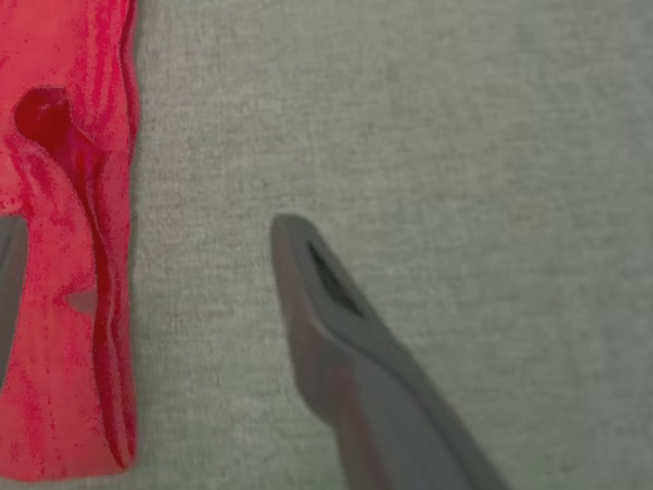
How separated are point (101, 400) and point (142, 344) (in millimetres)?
18

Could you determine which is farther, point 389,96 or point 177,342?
point 389,96

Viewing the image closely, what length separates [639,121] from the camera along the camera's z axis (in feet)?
0.606

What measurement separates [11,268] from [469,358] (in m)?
0.111

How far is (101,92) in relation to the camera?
6.61 inches

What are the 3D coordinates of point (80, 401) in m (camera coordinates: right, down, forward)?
(-0.056, 0.038, 0.138)

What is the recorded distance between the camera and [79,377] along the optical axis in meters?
0.138

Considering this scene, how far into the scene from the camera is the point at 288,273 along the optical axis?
98 millimetres

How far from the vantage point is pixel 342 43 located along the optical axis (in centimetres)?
18.5

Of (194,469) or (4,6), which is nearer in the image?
(194,469)

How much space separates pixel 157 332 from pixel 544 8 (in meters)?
0.144

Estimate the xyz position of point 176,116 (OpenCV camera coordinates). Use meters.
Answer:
(-0.042, -0.037, 0.172)

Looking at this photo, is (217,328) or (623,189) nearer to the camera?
(217,328)

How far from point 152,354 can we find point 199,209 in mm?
41

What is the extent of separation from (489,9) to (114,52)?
110 millimetres

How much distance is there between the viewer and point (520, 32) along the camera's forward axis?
192 millimetres

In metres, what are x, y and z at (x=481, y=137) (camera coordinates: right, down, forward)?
(0.039, -0.029, 0.178)

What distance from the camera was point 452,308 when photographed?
0.536 feet

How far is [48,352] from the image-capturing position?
13.8 centimetres

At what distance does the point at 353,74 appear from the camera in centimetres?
18.2

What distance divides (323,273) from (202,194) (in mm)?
79
